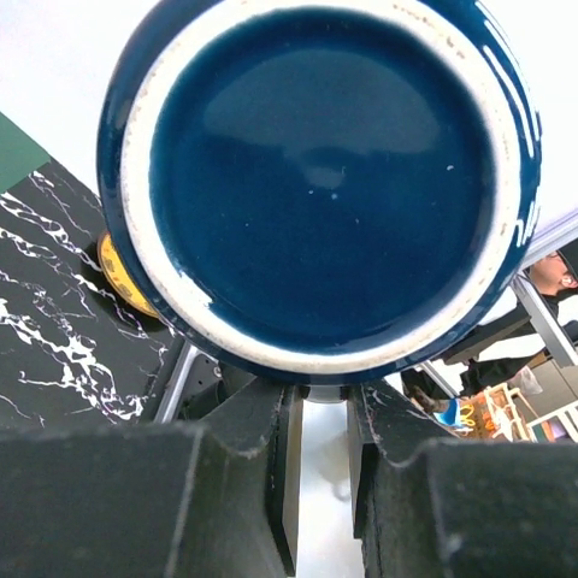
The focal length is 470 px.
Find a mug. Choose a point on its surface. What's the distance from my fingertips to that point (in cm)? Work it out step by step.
Where the fingertips would meet: pixel (328, 354), depth: about 14.9 cm
Mug: pixel (320, 165), depth: about 8.4 cm
Ahead = object depth - fingertip depth = 8.4 - 14.9 = -6.5 cm
Right of the fingertips: about 0.0 cm
Down from the fingertips: about -4.2 cm
Distance = sqrt(ahead^2 + right^2 + down^2) = sqrt((-6.5)^2 + 0.0^2 + (-4.2)^2) = 7.7 cm
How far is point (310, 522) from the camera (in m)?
0.639
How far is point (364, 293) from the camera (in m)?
0.092
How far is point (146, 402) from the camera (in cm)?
52.8
